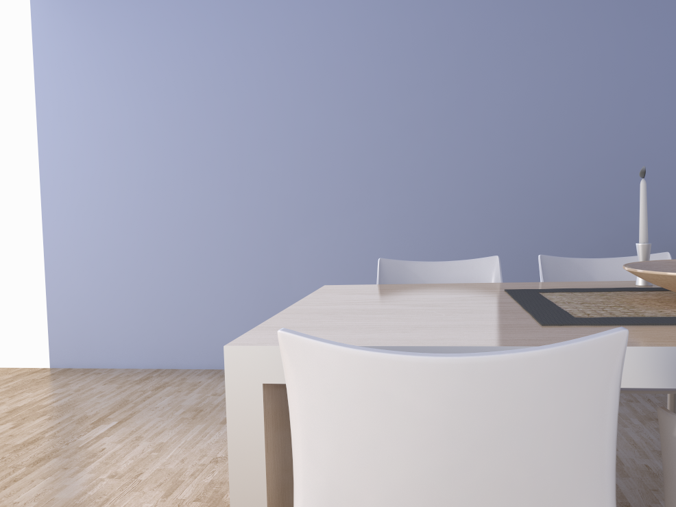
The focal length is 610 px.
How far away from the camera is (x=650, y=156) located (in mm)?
3467

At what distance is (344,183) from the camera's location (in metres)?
3.75

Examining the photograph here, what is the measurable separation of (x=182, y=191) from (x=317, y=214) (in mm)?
898

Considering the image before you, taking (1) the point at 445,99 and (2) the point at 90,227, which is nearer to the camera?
(1) the point at 445,99

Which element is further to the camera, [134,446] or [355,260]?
[355,260]

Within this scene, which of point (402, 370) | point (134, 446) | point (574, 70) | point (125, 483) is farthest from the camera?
point (574, 70)

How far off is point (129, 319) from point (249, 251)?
0.95 m

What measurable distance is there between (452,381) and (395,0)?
11.1 feet

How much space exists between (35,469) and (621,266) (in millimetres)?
2345

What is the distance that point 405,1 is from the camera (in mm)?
3632

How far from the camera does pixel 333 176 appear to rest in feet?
12.3

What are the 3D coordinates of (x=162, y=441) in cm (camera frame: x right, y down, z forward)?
(-76, 82, 265)

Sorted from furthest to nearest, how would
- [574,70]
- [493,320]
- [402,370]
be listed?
1. [574,70]
2. [493,320]
3. [402,370]

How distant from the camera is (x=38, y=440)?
2714mm

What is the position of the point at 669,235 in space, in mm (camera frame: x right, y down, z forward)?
(1894, -104, 3475)

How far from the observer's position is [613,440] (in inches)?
30.6

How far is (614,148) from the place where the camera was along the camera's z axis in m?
3.49

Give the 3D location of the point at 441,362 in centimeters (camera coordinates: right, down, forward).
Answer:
(12, 13, 71)

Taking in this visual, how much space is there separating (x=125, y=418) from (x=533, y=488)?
2631 millimetres

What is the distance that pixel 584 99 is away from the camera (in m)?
3.50

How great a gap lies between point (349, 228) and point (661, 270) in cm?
232

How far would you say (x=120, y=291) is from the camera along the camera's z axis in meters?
4.02

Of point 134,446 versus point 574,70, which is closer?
point 134,446
